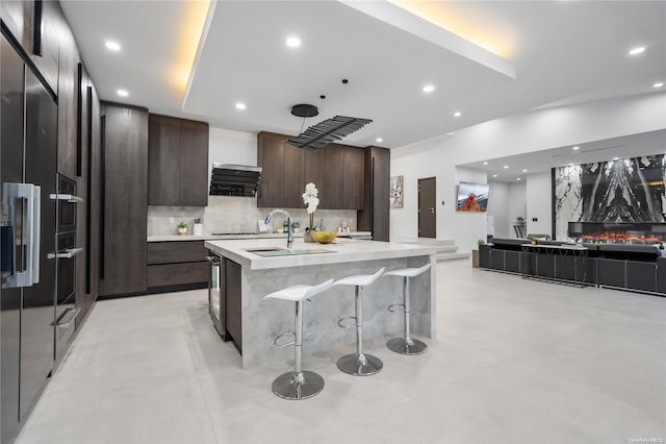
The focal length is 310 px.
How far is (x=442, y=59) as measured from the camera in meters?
3.21

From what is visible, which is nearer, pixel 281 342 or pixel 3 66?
pixel 3 66

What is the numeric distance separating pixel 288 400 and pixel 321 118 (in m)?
4.17

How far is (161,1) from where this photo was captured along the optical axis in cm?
264

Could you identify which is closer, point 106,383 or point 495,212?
point 106,383

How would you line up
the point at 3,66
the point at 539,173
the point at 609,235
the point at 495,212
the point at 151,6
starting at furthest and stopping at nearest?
the point at 495,212, the point at 539,173, the point at 609,235, the point at 151,6, the point at 3,66

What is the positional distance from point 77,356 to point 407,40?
13.4 ft

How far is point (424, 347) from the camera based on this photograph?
2871 mm

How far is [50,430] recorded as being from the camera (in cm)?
174

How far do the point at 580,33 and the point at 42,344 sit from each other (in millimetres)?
5313

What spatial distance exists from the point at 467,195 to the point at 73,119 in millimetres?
9566

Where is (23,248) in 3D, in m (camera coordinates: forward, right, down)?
(1.58, -1.58, 0.14)

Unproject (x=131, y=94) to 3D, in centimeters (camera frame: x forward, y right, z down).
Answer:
(441, -287, -182)

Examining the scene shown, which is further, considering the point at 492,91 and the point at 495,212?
the point at 495,212

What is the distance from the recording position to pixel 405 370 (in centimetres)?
246

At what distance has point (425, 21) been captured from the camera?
112 inches

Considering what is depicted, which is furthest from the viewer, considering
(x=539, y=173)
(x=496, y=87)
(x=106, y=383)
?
(x=539, y=173)

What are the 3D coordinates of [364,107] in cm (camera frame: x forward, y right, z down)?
(462, 47, -170)

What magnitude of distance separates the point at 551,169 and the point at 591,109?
3.59 meters

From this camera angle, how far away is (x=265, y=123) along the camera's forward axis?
17.6ft

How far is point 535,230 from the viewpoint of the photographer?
34.7 feet

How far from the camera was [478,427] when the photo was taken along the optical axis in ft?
5.81

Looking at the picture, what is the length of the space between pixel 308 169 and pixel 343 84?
109 inches
